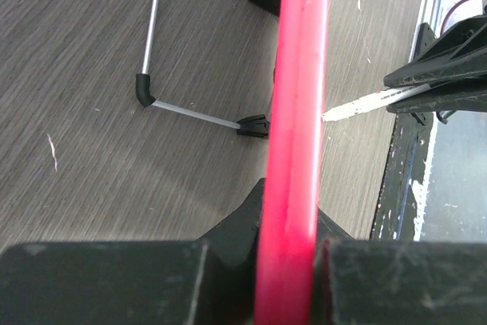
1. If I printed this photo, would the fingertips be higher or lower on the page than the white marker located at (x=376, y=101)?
Lower
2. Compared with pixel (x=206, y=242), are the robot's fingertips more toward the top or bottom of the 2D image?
Top
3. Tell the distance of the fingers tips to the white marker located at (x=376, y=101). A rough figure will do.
Around 10 cm
